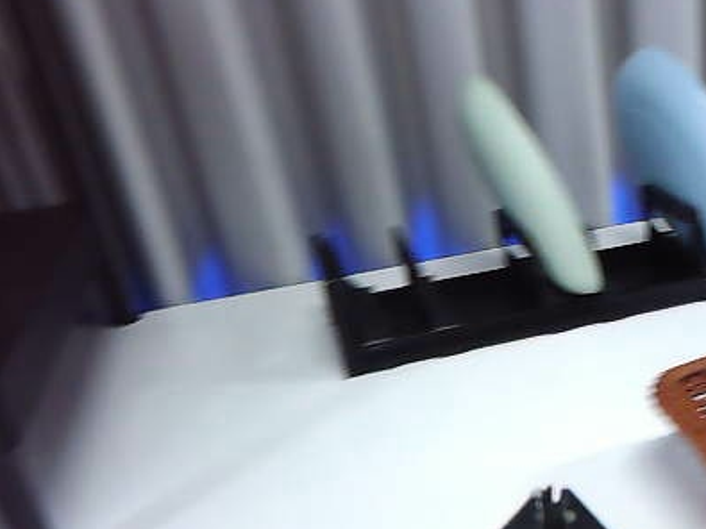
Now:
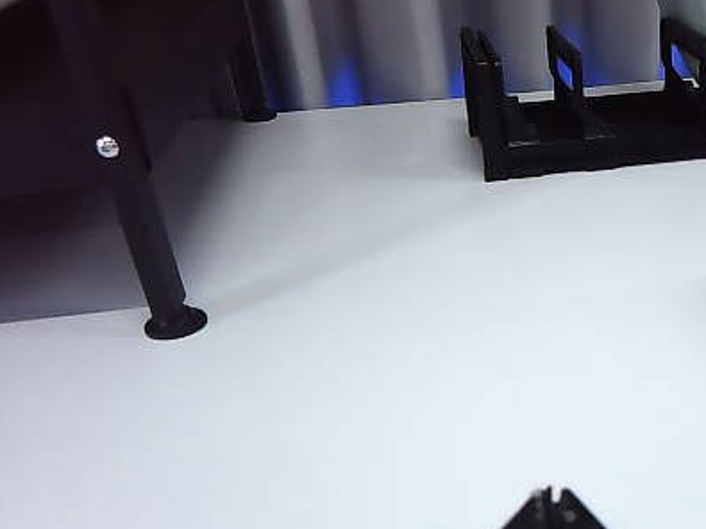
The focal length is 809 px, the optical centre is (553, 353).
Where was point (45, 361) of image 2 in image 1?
out of view
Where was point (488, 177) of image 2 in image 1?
[348, 373]
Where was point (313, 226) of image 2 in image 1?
[181, 446]
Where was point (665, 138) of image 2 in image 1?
[506, 321]
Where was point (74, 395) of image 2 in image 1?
out of view
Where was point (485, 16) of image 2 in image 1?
[338, 203]
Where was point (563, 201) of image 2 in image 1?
[418, 393]
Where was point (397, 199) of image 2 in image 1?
[262, 406]
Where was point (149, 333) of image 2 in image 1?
out of view
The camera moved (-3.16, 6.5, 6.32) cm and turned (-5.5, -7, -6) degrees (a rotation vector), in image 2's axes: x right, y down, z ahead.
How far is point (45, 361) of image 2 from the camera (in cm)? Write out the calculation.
Same point in image 1: out of view, so can't triangulate
Depth ~ 37.8 cm
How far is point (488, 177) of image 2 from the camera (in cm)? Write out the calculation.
Same point in image 1: (348, 373)
Lens distortion: small
Corrected for the turn = (348, 373) rotated by (5.5, 7, 6) degrees = (453, 280)
Parallax in y = 280 - 177 = 103 px
Pixels from centre = 280 - 353 = -73 px
Depth = (focal length * move down - pixels from centre * move ahead) / parallax = (809 * 6.5 - (-73) * 6.32) / 103 = (5258.5 - (-461.36)) / 103 = 5719.86 / 103 = 55.5 cm
